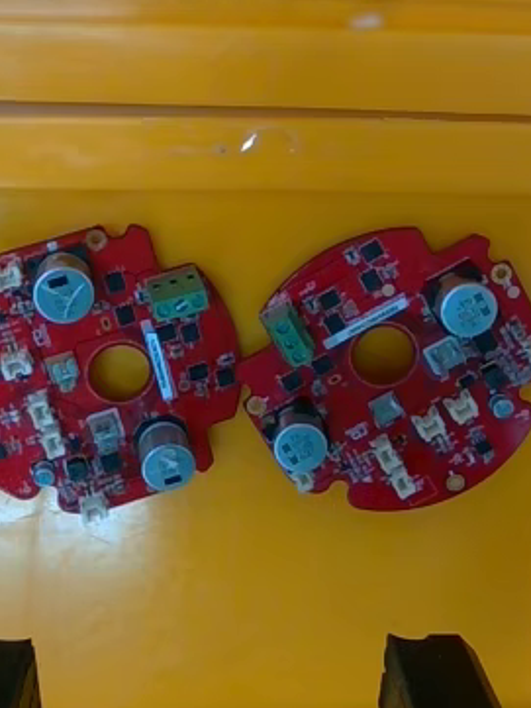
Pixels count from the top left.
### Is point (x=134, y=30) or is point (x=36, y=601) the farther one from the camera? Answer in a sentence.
As for point (x=134, y=30) and point (x=36, y=601), the farther away is point (x=36, y=601).

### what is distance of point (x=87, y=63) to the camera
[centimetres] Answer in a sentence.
Point (x=87, y=63) appears at a camera distance of 14.0 cm.

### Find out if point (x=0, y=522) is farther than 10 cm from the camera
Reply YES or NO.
YES.

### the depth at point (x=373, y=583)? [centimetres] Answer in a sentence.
Point (x=373, y=583) lies at roughly 29.4 cm from the camera.

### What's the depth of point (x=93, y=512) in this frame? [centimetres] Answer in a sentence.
In camera coordinates, point (x=93, y=512) has a depth of 24.8 cm.

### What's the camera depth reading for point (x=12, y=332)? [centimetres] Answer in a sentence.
Point (x=12, y=332) lies at roughly 21.9 cm from the camera.

